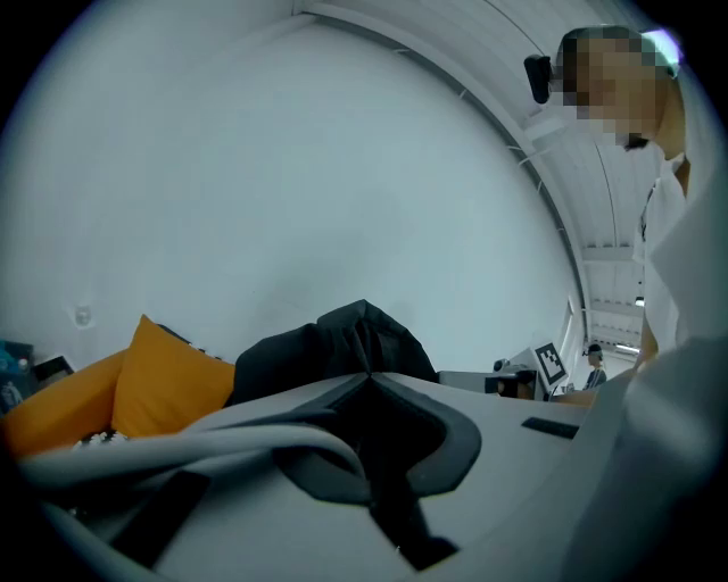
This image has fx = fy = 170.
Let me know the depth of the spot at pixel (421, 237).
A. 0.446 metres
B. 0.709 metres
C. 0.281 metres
B. 0.709 metres
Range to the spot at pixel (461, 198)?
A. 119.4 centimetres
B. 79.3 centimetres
B. 79.3 centimetres
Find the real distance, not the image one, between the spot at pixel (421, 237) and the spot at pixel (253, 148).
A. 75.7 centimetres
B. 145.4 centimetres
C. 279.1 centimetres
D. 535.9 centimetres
A. 75.7 centimetres
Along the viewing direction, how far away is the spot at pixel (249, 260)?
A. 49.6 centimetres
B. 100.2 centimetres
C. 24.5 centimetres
A. 49.6 centimetres
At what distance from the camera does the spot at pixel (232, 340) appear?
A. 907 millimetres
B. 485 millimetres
B. 485 millimetres
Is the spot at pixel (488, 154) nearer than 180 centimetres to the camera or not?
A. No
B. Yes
B. Yes
